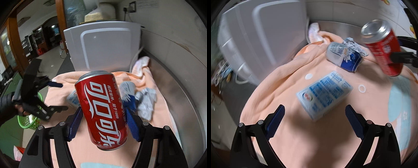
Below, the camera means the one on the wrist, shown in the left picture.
How wide does the red cola can at x=102, y=110 measure in centimetres? Just the number.
5.1
How far would I have to move to get from the peach cloth at x=60, y=95 to the red cola can at x=102, y=110 in a straight line in centimetres? Just the number.
29.3
Along the viewing direction, how far away is the peach cloth at x=60, y=95 in centimetres? Just the number.
31.5
